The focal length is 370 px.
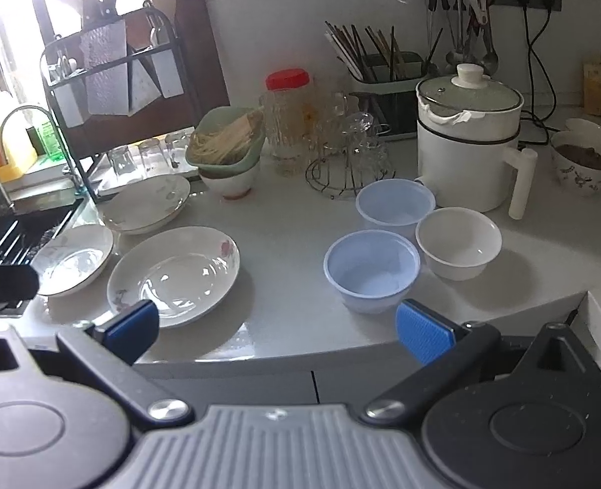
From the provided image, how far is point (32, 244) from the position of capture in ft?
2.574

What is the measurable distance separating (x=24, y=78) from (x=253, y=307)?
3.359ft

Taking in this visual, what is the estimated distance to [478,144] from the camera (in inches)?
17.83

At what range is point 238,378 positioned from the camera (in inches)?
16.59

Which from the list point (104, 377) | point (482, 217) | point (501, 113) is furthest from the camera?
point (482, 217)

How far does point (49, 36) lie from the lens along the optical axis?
713 mm

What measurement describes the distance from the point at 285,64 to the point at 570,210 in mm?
640

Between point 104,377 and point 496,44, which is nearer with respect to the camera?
point 104,377

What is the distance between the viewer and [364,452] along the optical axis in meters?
0.048

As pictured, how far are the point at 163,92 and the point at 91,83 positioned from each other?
150mm

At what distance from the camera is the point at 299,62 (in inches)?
28.67

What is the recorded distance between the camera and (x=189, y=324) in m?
0.455

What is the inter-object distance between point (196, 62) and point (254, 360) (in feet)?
1.914

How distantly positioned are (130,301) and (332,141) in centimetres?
44.4

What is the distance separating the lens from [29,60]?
2.520 feet

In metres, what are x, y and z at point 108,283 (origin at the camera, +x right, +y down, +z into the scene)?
(-0.274, 0.061, 0.478)

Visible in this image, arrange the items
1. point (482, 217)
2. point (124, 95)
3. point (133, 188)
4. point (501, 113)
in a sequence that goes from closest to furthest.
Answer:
point (501, 113), point (482, 217), point (124, 95), point (133, 188)

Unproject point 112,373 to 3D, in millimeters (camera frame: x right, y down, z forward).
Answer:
(-38, 27, 65)

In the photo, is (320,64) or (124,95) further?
(320,64)

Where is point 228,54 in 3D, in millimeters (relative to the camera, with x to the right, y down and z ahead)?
(-151, -408, 709)

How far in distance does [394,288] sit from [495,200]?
231 mm

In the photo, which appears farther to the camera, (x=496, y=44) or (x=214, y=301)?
(x=496, y=44)

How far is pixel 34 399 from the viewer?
0.049 meters
